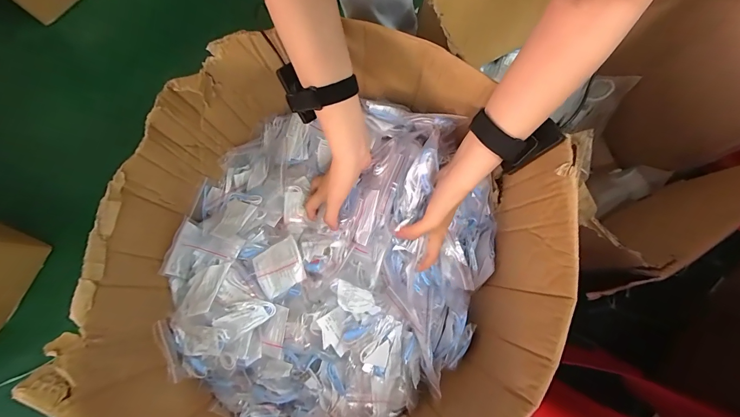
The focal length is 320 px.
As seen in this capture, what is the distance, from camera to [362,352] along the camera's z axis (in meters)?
0.432

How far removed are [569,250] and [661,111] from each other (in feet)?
1.927

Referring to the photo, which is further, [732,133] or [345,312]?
[732,133]

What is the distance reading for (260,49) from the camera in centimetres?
41.3

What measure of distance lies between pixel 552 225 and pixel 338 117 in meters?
0.275

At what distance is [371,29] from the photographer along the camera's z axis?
0.386 meters

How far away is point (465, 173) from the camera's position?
37.2 centimetres

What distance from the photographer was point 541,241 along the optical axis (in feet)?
1.291

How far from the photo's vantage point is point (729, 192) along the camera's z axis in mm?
475

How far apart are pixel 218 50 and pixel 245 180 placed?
228 millimetres

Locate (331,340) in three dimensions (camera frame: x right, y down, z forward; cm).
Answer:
(-5.2, 17.5, 43.1)

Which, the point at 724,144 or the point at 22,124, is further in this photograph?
the point at 22,124

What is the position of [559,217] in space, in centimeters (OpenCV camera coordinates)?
(21.0, 0.9, 36.2)

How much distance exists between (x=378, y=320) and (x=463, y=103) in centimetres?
31.1

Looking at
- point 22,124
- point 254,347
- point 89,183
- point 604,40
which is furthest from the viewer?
point 89,183

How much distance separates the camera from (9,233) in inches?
25.14

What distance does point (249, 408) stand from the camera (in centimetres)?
45.7

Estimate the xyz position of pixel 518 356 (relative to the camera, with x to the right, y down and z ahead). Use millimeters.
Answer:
(165, 164, 363)

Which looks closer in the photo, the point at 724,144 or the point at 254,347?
the point at 254,347

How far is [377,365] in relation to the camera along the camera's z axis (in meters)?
0.440

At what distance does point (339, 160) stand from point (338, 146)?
1.8cm

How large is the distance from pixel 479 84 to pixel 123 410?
0.524 meters

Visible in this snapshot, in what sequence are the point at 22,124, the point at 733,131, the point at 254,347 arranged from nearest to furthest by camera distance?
the point at 254,347 → the point at 733,131 → the point at 22,124
